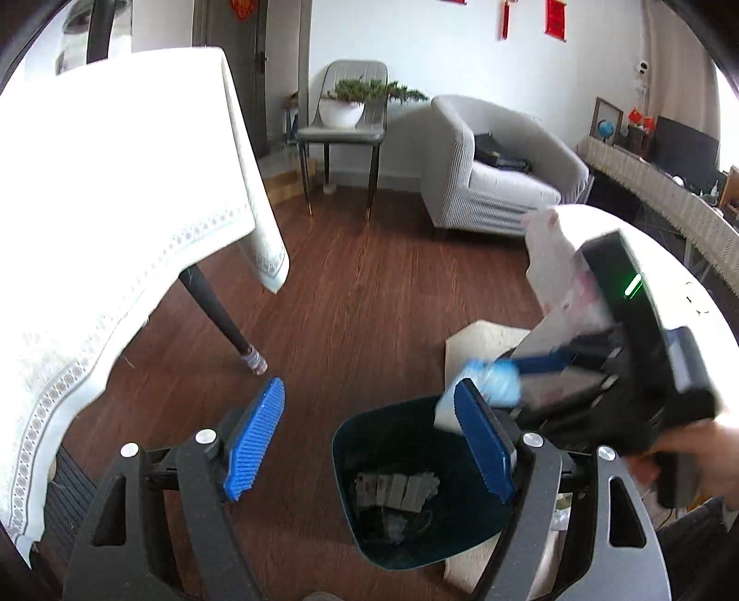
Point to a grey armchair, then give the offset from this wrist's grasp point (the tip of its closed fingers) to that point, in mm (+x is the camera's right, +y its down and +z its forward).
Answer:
(498, 185), offset (520, -514, 838)

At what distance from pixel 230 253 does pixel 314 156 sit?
0.901m

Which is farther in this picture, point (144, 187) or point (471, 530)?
point (471, 530)

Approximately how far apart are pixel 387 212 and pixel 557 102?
4.327 feet

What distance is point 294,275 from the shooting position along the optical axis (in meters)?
1.021

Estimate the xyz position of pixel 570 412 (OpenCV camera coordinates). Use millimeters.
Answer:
(107, 56, 114)

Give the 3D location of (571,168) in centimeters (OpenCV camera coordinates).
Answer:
(91.2, -61.5, 91.6)

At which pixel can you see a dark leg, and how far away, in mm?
(221, 314), 539 mm

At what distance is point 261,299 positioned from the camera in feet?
3.012

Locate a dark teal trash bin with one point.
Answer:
(351,509)

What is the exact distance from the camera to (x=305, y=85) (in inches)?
50.45

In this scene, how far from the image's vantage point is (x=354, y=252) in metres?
1.144

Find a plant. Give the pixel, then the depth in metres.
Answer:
(343, 113), 1.100 metres

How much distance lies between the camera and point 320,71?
121.3cm

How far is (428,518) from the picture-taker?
0.448 m

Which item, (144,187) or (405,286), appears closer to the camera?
(144,187)

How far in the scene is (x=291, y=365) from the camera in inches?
29.25

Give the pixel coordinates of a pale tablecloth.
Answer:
(115,208)

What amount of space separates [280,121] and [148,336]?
2.344 m

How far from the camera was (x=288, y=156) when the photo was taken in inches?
86.80

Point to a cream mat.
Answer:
[479,341]

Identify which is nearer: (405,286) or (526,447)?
(526,447)

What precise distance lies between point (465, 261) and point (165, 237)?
109.0cm
